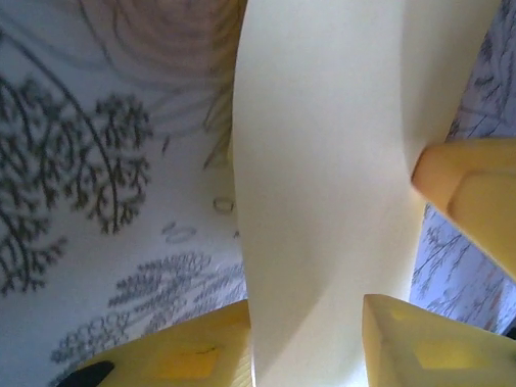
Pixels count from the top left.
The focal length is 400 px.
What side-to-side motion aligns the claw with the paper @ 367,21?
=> 1.1 centimeters to the right.
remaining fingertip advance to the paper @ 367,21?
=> About 2.5 centimeters.
